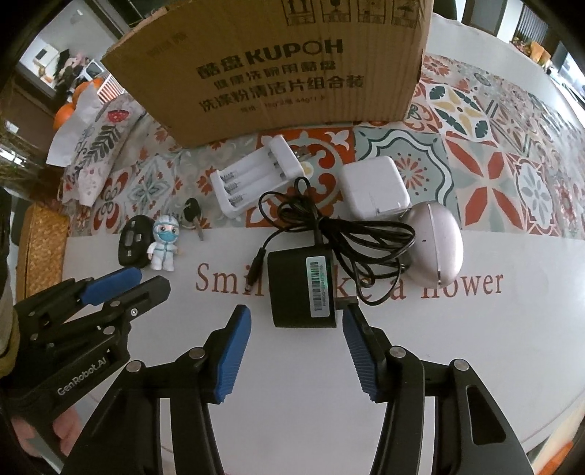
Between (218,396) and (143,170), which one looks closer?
(218,396)

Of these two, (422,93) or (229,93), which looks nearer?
(229,93)

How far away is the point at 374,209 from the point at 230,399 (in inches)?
7.58

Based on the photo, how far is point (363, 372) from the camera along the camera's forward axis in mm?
73

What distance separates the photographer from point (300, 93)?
0.145m

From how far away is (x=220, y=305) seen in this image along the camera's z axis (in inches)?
6.97

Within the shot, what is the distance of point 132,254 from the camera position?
17.6cm

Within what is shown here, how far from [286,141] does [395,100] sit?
0.102 meters

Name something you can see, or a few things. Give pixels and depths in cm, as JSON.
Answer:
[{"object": "black plastic power adapter", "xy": [301, 288], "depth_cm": 13.7}, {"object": "white tabletop", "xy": [475, 346], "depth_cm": 13.2}]

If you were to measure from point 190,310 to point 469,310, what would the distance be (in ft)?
0.787

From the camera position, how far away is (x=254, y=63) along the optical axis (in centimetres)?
11.2

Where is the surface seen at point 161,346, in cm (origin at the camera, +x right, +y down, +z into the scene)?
(-13.3, 9.4, 18.1)

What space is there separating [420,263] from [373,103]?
0.446 feet

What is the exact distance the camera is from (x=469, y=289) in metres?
0.142

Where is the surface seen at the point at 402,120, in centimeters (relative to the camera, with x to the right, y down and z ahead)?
(10.6, -13.0, 17.8)

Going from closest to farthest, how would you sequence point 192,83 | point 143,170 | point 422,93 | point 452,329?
point 192,83 < point 452,329 < point 422,93 < point 143,170

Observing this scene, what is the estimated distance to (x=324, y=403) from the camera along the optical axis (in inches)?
5.84

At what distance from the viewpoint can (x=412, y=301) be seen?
0.151 meters
